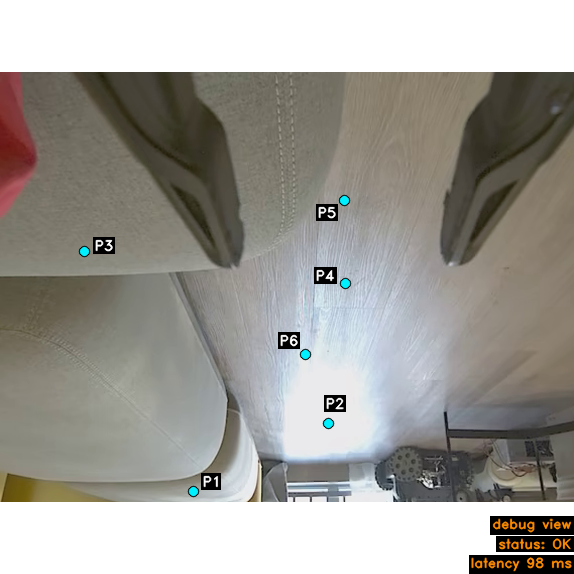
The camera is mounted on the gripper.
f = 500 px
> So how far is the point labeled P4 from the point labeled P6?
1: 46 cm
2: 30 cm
1
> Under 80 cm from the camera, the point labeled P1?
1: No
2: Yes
1
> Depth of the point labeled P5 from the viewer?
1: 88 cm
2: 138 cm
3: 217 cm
1
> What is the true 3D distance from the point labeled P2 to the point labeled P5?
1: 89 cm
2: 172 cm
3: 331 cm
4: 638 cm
2
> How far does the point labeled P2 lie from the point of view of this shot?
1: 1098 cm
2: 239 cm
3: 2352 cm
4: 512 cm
2
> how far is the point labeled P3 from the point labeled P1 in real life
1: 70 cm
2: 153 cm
2
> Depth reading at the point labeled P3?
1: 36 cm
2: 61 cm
1
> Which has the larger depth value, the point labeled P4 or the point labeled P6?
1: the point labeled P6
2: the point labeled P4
1
